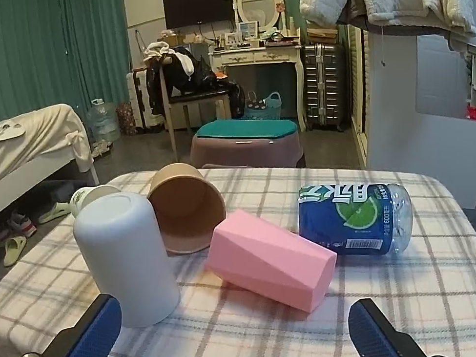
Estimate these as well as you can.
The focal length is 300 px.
Q1. Let me check the distance from the checked tablecloth seen at (285,351) to the plain white cup seen at (126,258). Answer in millimeters.
A1. approx. 137 millimetres

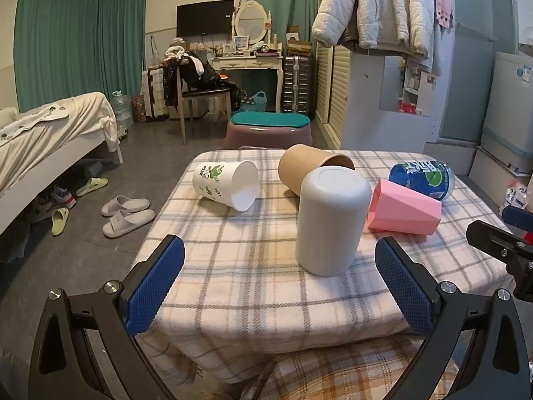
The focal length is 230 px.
Q2. Let me check the distance from the plain white cup seen at (331,221) to the checked tablecloth seen at (249,276). Answer in millimeters.
A2. approx. 107 millimetres

